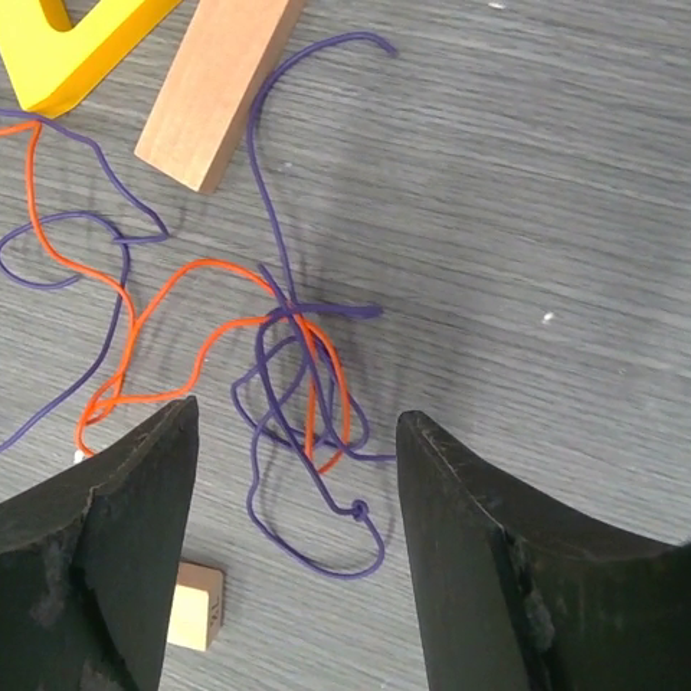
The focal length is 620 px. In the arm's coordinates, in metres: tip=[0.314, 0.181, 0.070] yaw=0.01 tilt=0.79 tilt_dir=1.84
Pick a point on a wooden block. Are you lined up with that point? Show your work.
Wooden block: at (238, 32)
Where the gripper would land if it went straight down: (340, 380)
Error right in the picture ≈ -0.030 m
Error up in the picture ≈ 0.105 m
Picture right, in the arm's axes = (cos(yaw), sin(yaw)) = (cos(0.01), sin(0.01)) = (1.000, 0.010)
Picture up, in the arm's axes = (-sin(yaw), cos(yaw)) = (-0.010, 1.000)
Move = error right * picture right + error up * picture up = -0.030 * (1.000, 0.010) + 0.105 * (-0.010, 1.000) = (-0.031, 0.105) m
Target = tip + move = (0.314, 0.181) + (-0.031, 0.105) = (0.283, 0.286) m
Length of the move = sqrt((-0.031)^2 + 0.105^2) = 0.109 m
Lined up (within 0.02 m)? 0.109 >= 0.02, so no
